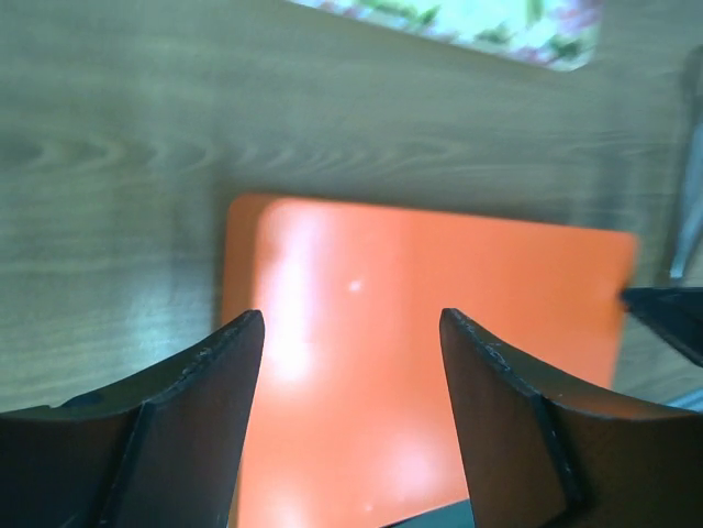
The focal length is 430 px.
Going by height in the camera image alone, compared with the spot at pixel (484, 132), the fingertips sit lower.
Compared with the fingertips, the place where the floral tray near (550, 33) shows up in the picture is higher.
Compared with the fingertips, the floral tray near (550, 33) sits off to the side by 0.167 metres right.
